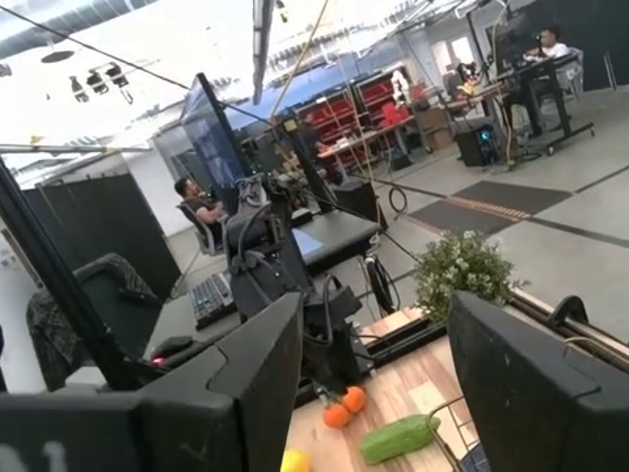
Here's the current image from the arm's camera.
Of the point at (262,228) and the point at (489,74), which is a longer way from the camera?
The point at (489,74).
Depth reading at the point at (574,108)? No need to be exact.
5.2m.
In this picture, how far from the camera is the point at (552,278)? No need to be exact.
2.4m.
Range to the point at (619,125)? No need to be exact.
4.4m.
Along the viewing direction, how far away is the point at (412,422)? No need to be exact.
0.6m.
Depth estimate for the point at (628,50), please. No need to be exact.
4.5m.
